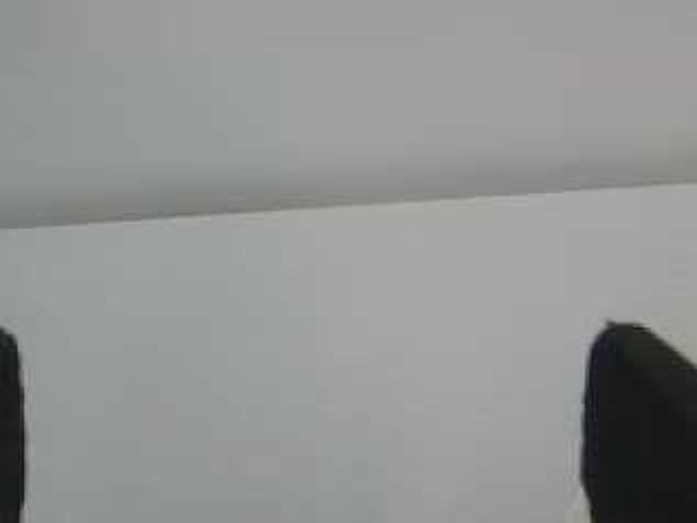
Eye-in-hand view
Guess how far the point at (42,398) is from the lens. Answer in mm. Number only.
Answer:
432
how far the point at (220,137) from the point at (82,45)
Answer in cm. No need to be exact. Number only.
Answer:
8
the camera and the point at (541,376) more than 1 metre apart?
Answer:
no
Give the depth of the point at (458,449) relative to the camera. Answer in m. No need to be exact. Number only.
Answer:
0.40
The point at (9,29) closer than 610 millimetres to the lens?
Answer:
yes
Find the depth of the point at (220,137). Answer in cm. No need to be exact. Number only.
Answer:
49
